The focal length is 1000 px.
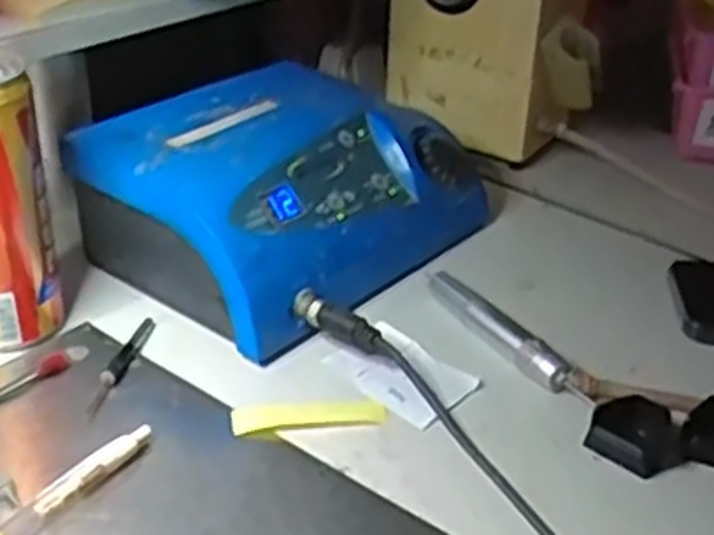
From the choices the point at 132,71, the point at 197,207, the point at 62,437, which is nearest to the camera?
the point at 62,437

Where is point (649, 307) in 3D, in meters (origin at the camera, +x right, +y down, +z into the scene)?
(0.175, 0.024, 0.589)

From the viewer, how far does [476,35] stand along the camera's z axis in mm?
723

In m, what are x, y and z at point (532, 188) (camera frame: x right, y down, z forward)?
(0.132, -0.059, 0.748)

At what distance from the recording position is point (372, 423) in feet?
1.602

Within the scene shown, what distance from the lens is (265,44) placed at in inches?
35.49

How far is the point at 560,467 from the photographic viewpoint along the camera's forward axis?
0.470 meters

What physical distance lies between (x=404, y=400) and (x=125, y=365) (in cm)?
14.3

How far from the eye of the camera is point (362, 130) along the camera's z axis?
61.8 cm

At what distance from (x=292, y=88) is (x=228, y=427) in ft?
0.800

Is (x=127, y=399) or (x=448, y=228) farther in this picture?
(x=448, y=228)

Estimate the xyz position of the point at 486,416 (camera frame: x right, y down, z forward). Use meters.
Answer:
(0.065, 0.075, 0.495)

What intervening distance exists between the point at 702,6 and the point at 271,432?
0.650 meters

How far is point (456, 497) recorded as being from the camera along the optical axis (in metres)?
0.449

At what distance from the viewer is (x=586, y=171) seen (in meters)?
0.731

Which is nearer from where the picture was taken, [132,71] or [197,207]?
[197,207]

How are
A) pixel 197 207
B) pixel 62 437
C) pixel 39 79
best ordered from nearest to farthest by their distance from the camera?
pixel 62 437, pixel 197 207, pixel 39 79

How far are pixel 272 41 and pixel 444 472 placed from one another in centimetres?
54.0

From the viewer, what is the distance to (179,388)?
50.8cm

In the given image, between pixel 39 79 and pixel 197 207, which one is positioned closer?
pixel 197 207

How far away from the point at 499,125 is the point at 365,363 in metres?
0.283

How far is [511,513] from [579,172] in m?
0.358

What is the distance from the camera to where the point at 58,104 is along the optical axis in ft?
2.101
